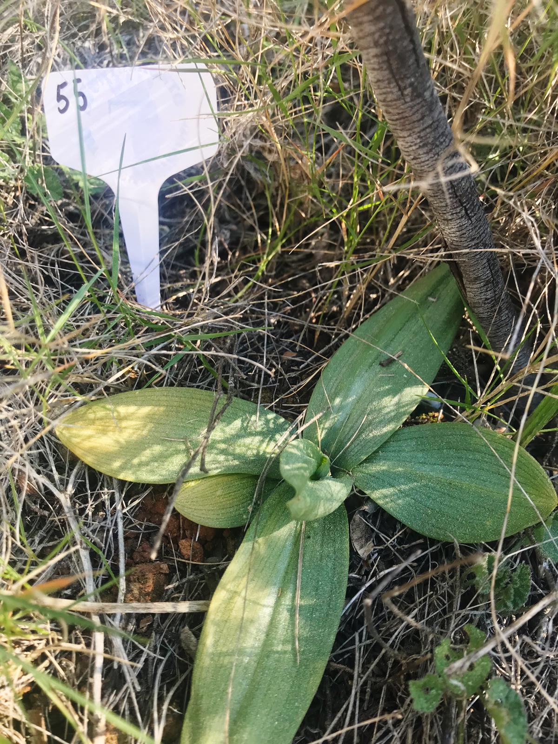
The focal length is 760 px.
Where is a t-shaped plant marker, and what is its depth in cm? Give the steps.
Position in the image: (147, 146)
Edge pixels: (122, 68), (158, 307)
Size in pixels = sqrt((158 - 122)^2 + (307 - 68)^2) = 242 px
Real size ≈ 8.8 cm
Depth = focal length * real size / size in pixels = 760 * 8.8 / 242 = 27.6 cm
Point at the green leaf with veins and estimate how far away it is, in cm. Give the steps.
Position in the image: (173, 435)
Edge pixels: (56, 432), (286, 435)
Size in pixels = sqrt((286 - 56)^2 + (435 - 432)^2) = 230 px
Real size ≈ 7.6 cm
Depth = focal length * real size / size in pixels = 760 * 7.6 / 230 = 25.1 cm
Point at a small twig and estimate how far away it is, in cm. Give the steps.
Position in the image: (121, 606)
Edge pixels: (33, 598), (207, 608)
Size in pixels = sqrt((207 - 33)^2 + (608 - 598)^2) = 174 px
Real size ≈ 5.3 cm
Depth = focal length * real size / size in pixels = 760 * 5.3 / 174 = 23.1 cm
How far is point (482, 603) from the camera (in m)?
0.236
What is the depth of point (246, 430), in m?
0.255
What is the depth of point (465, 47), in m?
0.271
